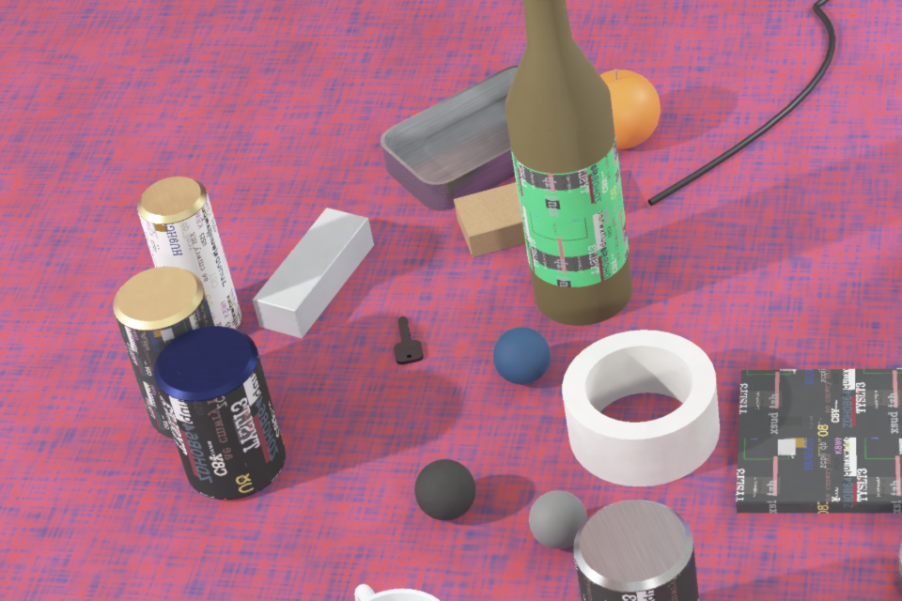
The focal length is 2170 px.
[request] Which one is closer up, pixel (x=631, y=161) or the ball @ (x=556, y=518)? Tell me briefly.
[reply] The ball @ (x=556, y=518), it seems.
[request] From this vantage point, how far off is pixel (x=598, y=310)? No need to be exact. Tell me briefly.
[reply] It's 1.6m away.
[request] Checking: how far is the can @ (x=189, y=240) from my camera right now? No need to be exact. Tell me briefly.
[reply] The can @ (x=189, y=240) sits about 1.6m away.
[request] Pixel (x=611, y=240) is how far from the camera? No need to be exact. Tell me briefly.
[reply] The depth is 1.6m.
